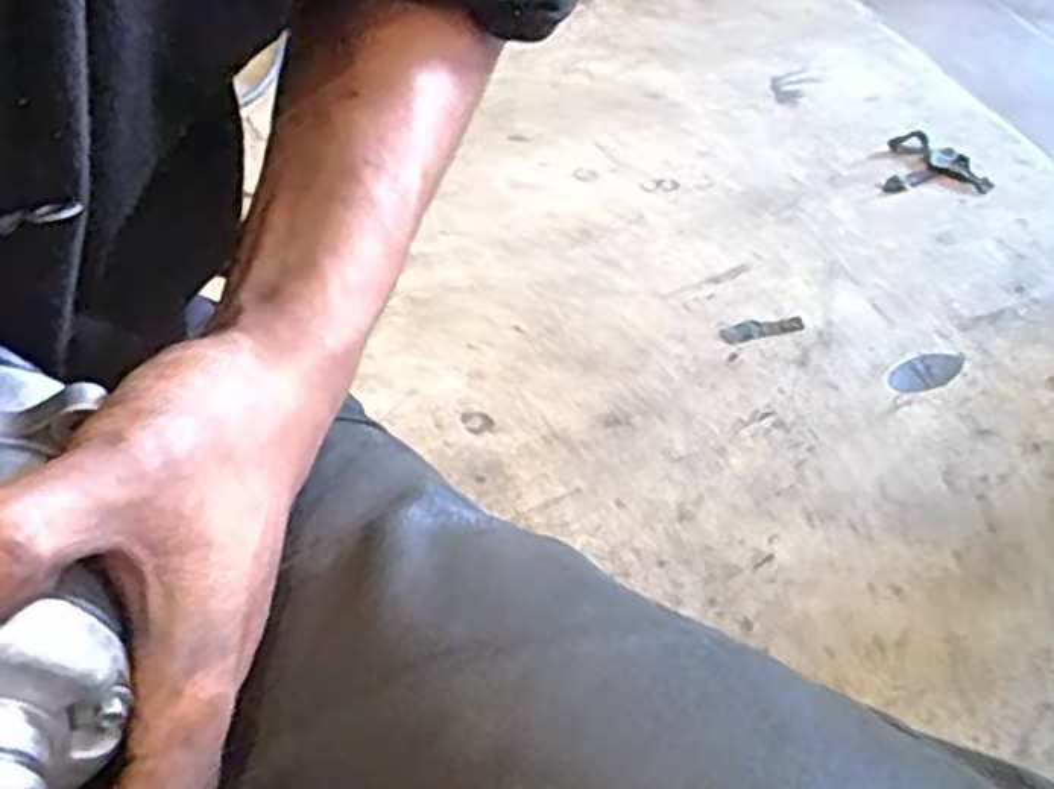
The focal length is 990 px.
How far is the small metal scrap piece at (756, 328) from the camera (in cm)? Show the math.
Opposite edges: (719, 337), (802, 319)
Actual span ≈ 6.8 cm
Span in the image = √((802 − 719)² + (337 − 319)²) = 85 px
Distance from the camera = focal length × actual span / span in the image = 990 × 6.8 / 85 = 79.2 cm
